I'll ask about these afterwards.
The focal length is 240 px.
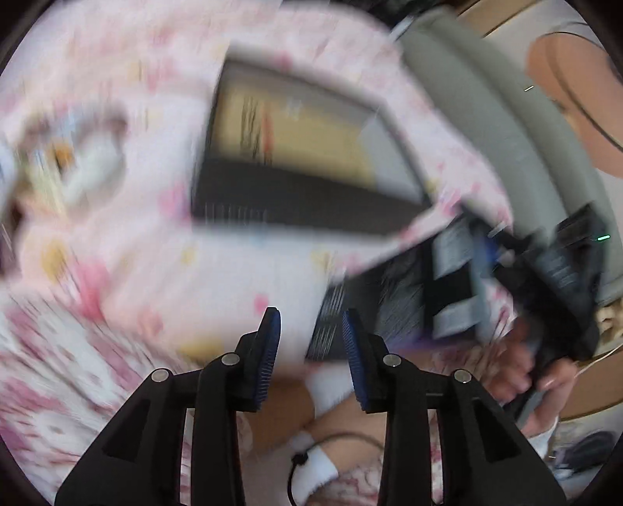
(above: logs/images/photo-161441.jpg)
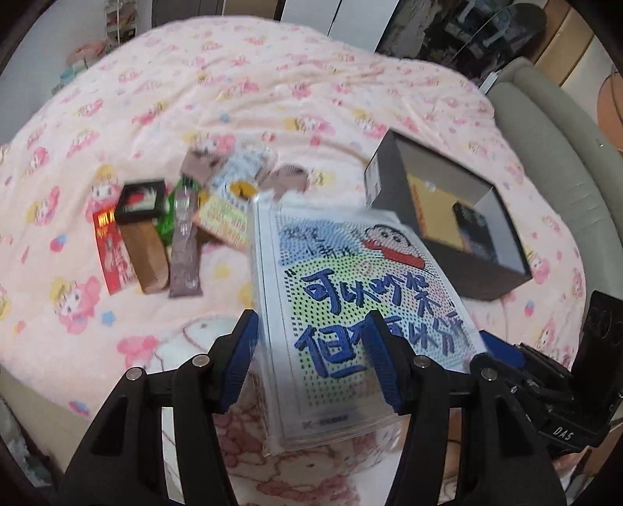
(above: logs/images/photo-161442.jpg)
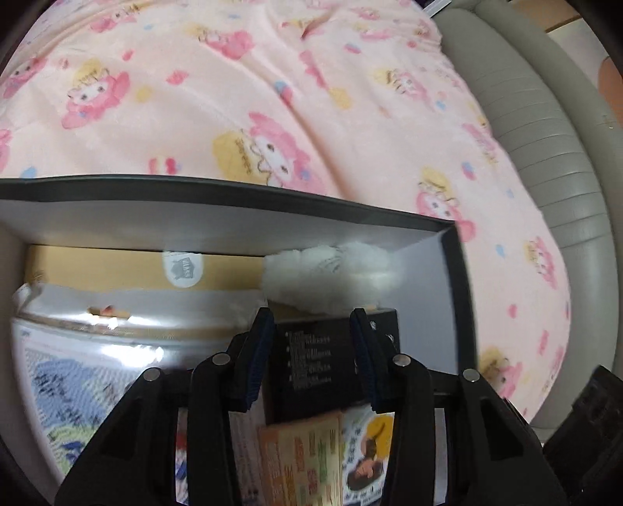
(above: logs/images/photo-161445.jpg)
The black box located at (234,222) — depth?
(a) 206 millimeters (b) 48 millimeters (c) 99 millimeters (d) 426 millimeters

c

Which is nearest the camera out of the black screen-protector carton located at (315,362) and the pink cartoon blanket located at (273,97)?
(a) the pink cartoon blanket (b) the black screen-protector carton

b

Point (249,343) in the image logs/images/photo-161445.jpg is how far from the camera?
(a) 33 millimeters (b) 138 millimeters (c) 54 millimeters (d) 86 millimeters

d

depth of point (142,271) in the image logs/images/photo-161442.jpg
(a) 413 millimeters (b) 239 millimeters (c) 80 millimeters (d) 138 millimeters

b

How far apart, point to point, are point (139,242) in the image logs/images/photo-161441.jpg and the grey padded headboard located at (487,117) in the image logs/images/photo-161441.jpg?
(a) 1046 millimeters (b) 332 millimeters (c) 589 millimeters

a

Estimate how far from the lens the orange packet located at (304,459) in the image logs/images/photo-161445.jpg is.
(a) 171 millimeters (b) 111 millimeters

b

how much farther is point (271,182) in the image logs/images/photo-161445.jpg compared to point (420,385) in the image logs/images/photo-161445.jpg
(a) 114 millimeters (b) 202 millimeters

a

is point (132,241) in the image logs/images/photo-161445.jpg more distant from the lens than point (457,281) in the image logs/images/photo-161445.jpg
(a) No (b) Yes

a

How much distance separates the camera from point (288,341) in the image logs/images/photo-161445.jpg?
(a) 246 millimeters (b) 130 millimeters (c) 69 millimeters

b

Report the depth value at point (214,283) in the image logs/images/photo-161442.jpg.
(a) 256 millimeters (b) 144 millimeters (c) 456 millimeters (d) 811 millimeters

a

